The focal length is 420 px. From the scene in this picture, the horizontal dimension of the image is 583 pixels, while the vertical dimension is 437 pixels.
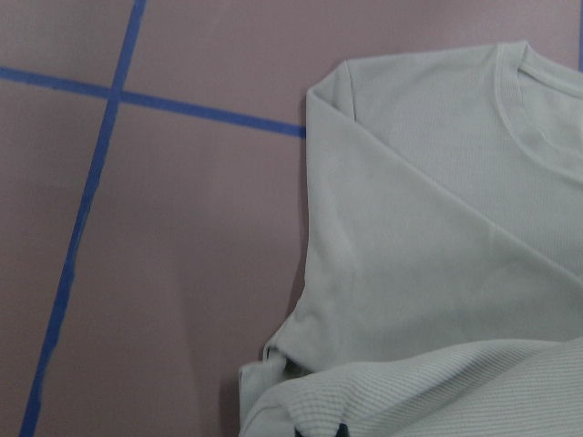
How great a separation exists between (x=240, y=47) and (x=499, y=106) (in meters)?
0.23

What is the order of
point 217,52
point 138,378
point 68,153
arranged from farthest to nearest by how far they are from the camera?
point 217,52, point 68,153, point 138,378

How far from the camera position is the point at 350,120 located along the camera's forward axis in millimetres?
356

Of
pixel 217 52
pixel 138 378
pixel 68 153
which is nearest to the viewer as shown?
pixel 138 378

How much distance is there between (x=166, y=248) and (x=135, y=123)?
106mm

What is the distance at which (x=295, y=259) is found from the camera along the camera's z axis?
1.097 feet

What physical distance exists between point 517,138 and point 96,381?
392 millimetres

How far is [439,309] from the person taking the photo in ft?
1.10

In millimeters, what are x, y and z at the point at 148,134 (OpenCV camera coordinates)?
(-116, -70, 342)

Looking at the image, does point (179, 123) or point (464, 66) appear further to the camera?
point (464, 66)

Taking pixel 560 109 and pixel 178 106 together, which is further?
pixel 560 109

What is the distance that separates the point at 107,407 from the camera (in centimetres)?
30.9

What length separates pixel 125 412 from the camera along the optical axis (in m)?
0.31

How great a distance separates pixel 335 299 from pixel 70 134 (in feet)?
0.81

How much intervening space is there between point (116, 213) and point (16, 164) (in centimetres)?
8.6

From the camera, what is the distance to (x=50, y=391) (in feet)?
1.01

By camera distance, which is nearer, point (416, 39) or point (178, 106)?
point (178, 106)

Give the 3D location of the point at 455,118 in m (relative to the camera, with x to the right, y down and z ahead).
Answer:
(0.140, -0.088, 0.363)

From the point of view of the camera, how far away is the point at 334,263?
0.33 metres

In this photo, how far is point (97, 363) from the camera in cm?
31.3

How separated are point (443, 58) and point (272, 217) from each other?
20.6cm

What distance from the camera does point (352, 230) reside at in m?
0.34

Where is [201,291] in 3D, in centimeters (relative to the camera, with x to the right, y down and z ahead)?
(-6.9, 5.4, 32.6)
